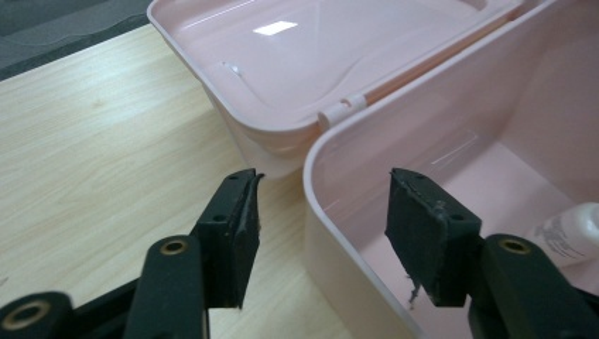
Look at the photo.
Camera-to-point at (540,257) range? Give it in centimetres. 6.3 cm.
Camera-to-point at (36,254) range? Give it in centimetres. 22.2 cm.
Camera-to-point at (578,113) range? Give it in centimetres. 21.5 cm.
